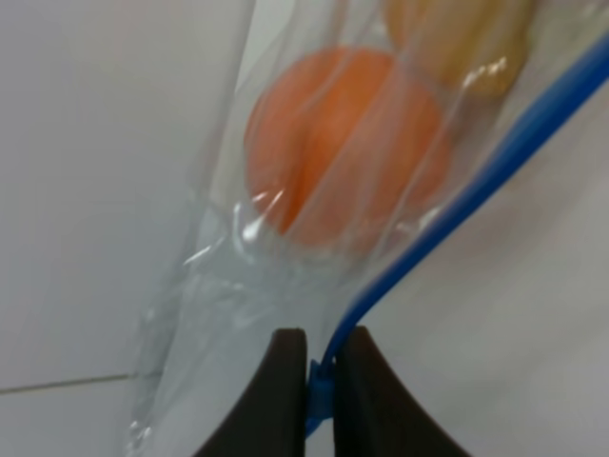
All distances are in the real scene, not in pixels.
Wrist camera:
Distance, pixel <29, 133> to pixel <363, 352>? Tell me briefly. 26.8 cm
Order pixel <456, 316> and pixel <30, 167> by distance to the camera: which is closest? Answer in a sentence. That's pixel <456, 316>.
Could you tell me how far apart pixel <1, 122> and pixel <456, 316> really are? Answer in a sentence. The distance is about 25.2 cm.
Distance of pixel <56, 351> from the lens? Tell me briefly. Depth: 29.0 cm.
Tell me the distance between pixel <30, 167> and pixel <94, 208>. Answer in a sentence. They're about 3.9 cm apart.
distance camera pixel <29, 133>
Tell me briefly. 31.0 cm.
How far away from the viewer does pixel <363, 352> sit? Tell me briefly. Depth: 10.7 cm.
